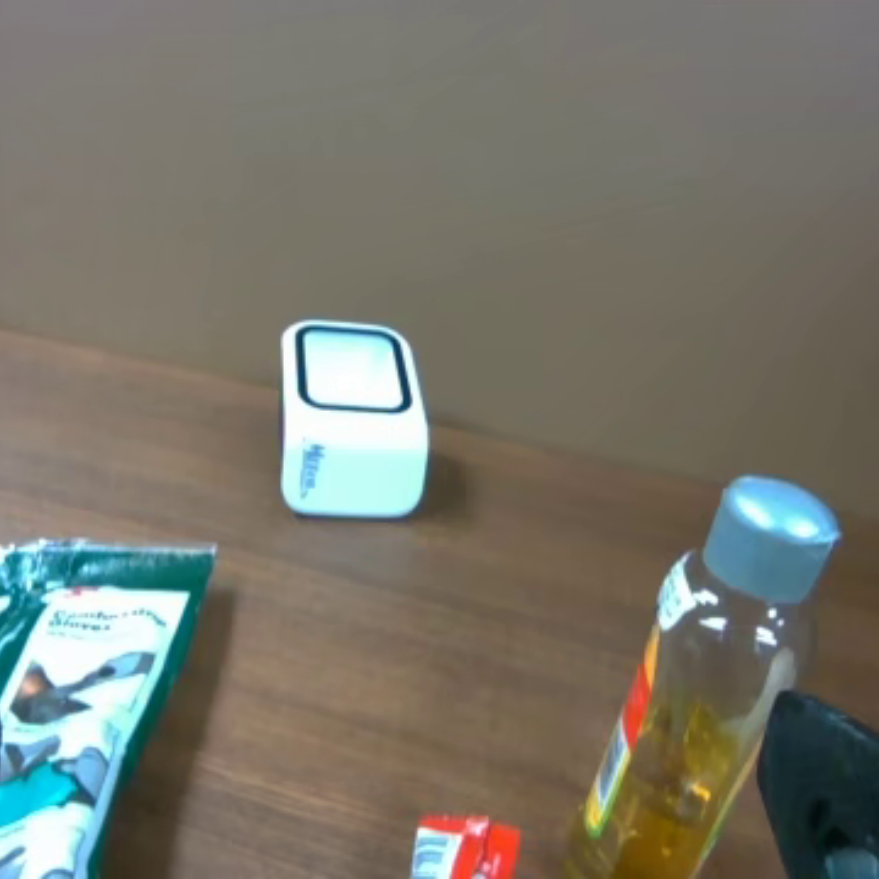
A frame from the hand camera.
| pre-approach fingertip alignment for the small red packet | right 1.1 in; down 5.9 in |
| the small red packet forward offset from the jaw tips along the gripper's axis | 4.0 in |
